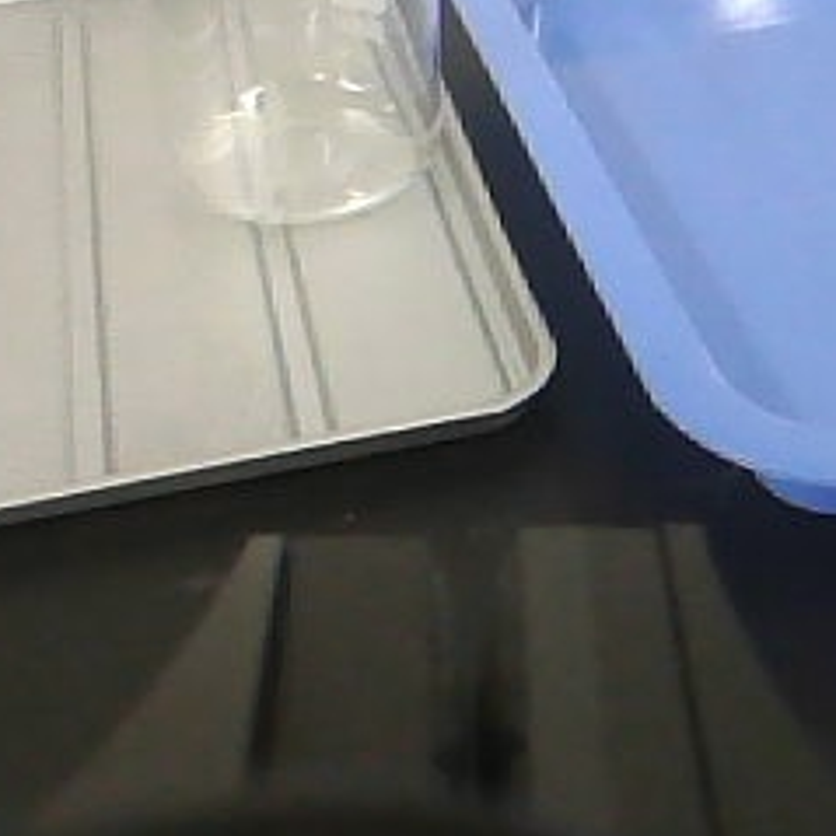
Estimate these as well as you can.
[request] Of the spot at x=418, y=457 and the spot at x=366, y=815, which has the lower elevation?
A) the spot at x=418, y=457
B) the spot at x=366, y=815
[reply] A) the spot at x=418, y=457
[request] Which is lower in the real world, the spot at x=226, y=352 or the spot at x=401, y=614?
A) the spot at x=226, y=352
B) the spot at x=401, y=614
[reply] A) the spot at x=226, y=352
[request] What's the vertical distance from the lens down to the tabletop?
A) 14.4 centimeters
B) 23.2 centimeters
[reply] B) 23.2 centimeters
